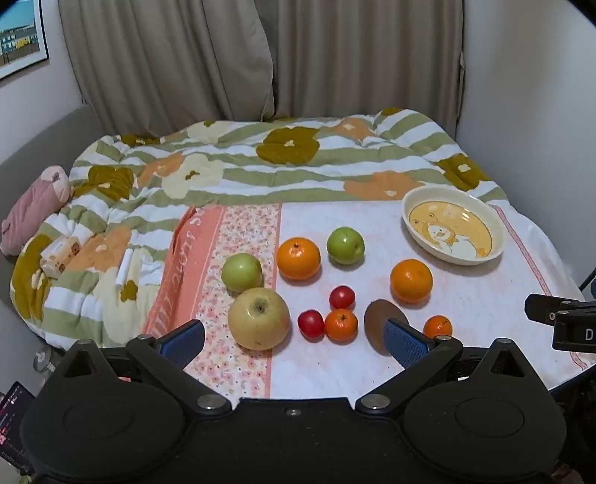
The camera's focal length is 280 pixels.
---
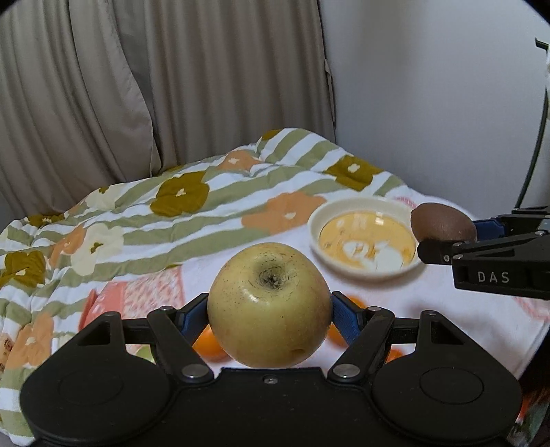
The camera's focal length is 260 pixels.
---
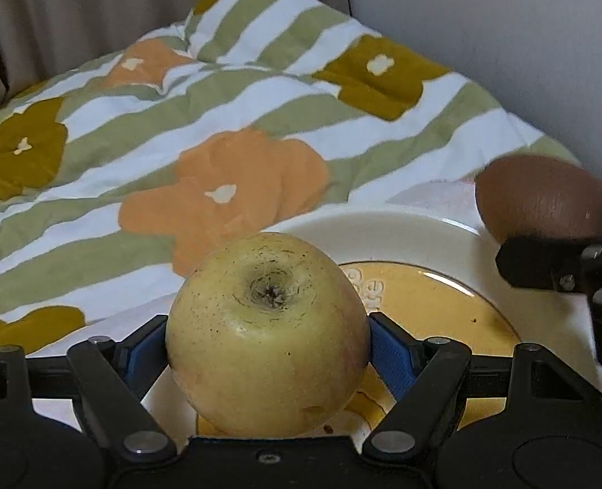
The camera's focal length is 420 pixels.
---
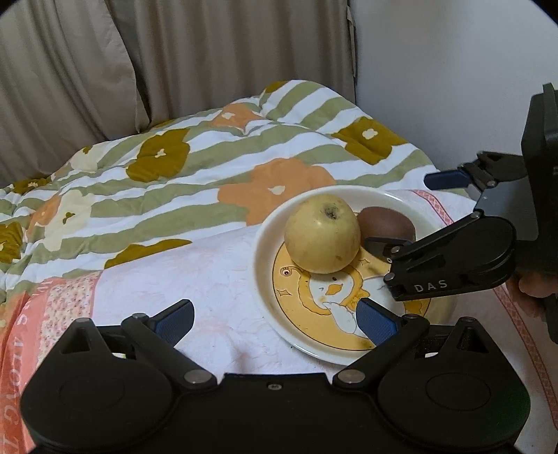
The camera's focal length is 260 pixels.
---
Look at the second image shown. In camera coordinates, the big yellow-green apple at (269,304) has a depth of 11.1cm.
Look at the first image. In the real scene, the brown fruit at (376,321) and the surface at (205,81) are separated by 143.5cm, point to point.
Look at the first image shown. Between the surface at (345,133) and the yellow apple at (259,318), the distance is 105.9cm.
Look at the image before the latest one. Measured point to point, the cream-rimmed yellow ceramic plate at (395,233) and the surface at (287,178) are 34.1cm apart.
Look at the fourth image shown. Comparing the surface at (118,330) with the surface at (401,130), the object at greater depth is the surface at (401,130).
